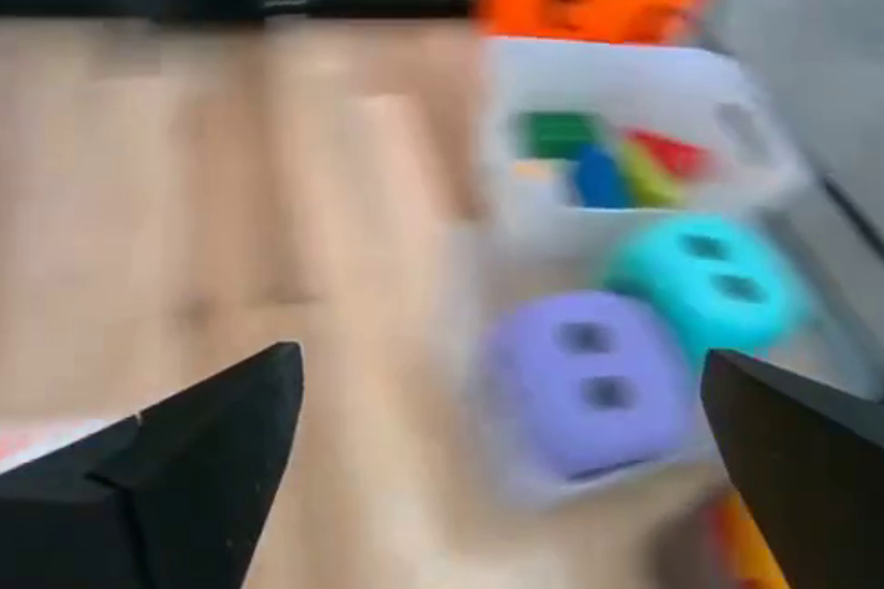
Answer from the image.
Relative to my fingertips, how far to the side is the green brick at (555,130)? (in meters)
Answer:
Estimate: 0.067 meters to the right.
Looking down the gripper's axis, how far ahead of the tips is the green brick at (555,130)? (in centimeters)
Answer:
Close to 35.5 centimeters.
